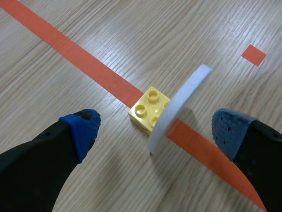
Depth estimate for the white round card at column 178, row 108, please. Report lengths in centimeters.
8.1 cm
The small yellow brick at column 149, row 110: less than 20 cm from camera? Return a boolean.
true
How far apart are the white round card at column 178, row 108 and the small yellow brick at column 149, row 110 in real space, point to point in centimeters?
6.4 cm
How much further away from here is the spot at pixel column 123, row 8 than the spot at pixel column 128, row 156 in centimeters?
4.9 cm
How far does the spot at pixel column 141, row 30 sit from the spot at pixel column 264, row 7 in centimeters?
14.6 cm
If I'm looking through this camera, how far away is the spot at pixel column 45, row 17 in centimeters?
20.1 cm
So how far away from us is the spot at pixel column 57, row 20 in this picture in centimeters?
19.9 cm
